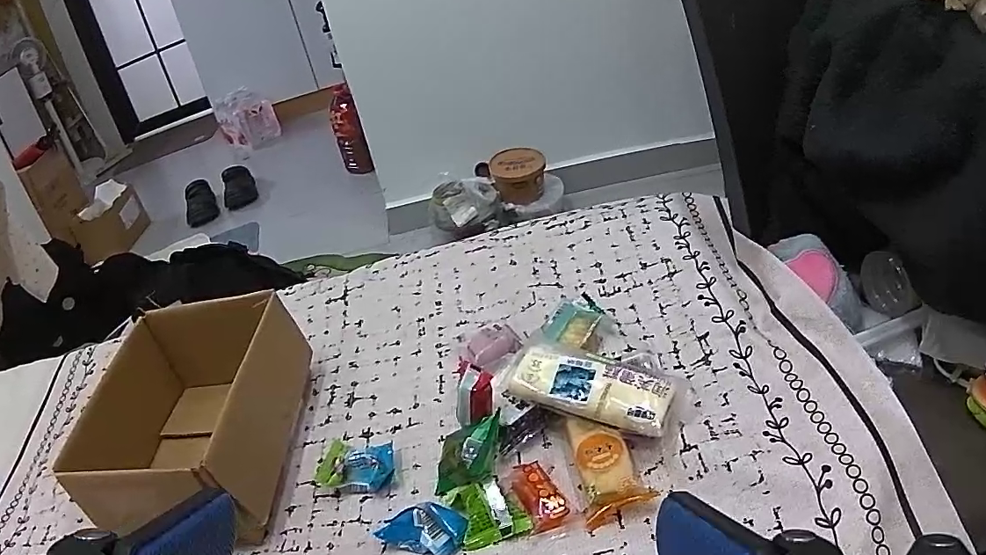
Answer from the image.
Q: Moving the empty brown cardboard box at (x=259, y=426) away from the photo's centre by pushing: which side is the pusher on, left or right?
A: right
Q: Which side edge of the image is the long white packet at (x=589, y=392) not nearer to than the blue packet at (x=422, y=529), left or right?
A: left
